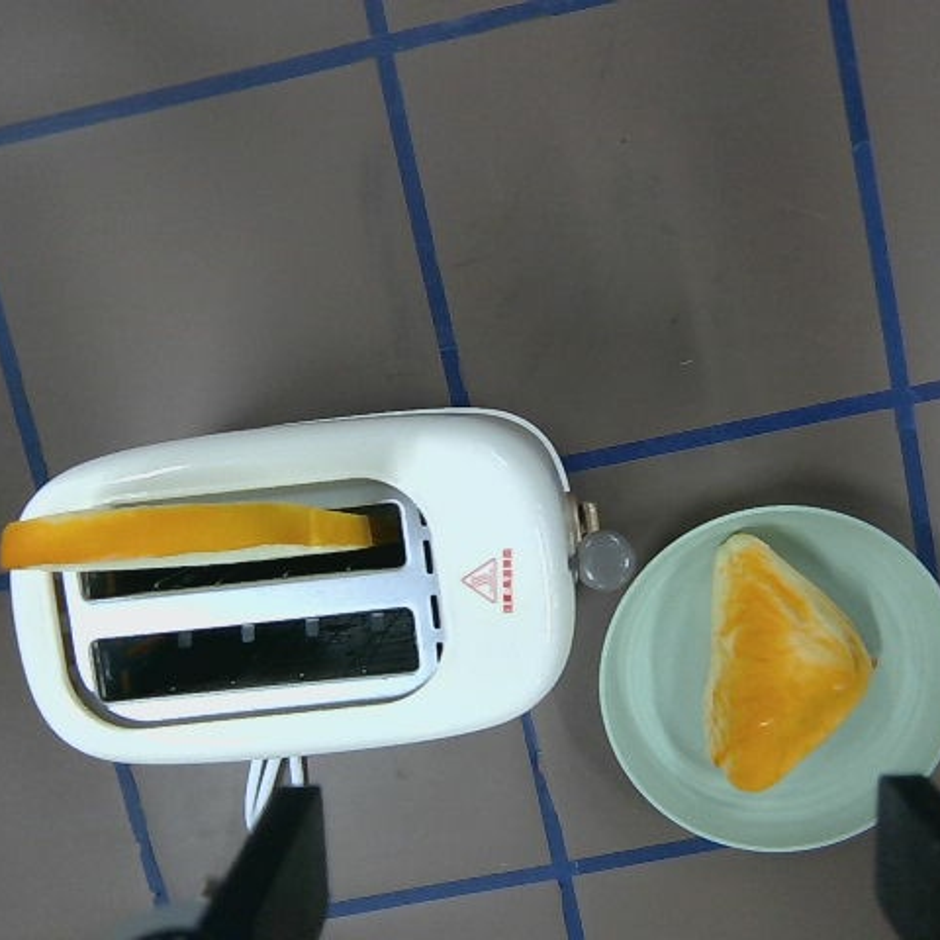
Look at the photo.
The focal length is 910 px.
The forward offset of the white two-slot toaster at x=429, y=635 from the gripper's fingertips along the gripper's axis is 7.7in.
The TCP must translate sideways to align with the white two-slot toaster at x=429, y=635, by 2.0in left.
